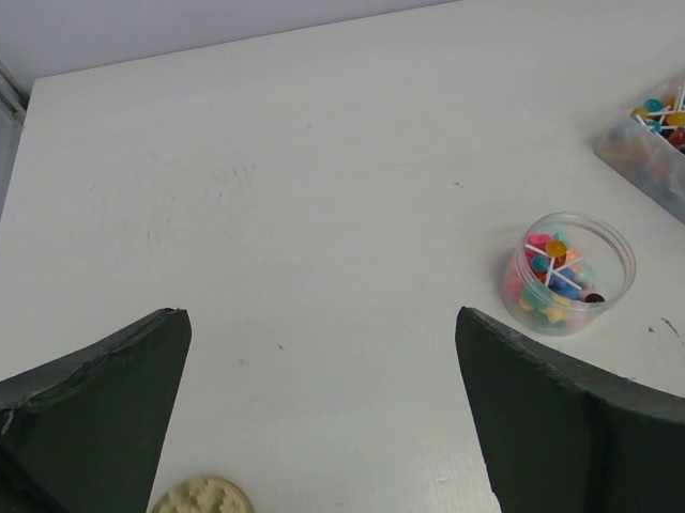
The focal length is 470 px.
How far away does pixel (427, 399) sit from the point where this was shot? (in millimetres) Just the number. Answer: 368
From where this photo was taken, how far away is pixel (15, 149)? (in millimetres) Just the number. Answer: 597
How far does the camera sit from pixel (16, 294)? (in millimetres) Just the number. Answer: 447
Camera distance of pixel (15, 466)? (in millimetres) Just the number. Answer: 65
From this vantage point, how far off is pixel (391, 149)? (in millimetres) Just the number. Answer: 499
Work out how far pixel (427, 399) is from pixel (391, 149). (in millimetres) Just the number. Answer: 263
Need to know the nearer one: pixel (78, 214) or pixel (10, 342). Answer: pixel (10, 342)
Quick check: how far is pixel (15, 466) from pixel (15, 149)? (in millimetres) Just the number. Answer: 682
